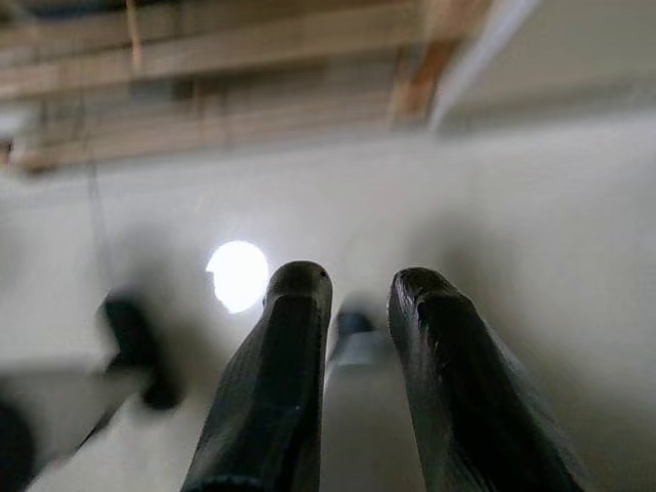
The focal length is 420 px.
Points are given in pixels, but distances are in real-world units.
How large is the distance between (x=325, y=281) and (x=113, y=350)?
593 millimetres

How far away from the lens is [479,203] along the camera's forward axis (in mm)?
635

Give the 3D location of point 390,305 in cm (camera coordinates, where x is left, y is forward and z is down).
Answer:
(-1.7, 11.3, 1.8)

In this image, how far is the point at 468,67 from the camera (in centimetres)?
47.4

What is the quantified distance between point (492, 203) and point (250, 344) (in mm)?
632

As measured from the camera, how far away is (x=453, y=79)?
0.521m

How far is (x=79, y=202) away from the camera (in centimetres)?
65.7

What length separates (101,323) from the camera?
58.9cm

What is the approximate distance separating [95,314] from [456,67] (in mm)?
632

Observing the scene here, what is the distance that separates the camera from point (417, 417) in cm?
8.2

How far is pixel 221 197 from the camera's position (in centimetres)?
66.0

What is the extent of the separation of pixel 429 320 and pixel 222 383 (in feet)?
0.118

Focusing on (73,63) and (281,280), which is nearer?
(281,280)

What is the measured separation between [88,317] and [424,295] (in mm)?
707

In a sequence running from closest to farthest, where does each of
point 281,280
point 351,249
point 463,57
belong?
point 281,280 < point 463,57 < point 351,249

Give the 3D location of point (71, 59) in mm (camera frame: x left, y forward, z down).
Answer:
(307, 494, -216)

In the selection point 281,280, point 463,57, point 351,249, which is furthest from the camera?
point 351,249

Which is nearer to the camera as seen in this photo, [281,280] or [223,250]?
[281,280]

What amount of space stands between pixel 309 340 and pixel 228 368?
1.4 centimetres

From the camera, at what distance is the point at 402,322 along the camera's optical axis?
92 millimetres

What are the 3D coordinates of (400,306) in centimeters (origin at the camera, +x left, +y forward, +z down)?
(-1.6, 9.2, 1.5)

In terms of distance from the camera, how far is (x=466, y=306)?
7.6 cm

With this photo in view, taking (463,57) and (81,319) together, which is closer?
(463,57)
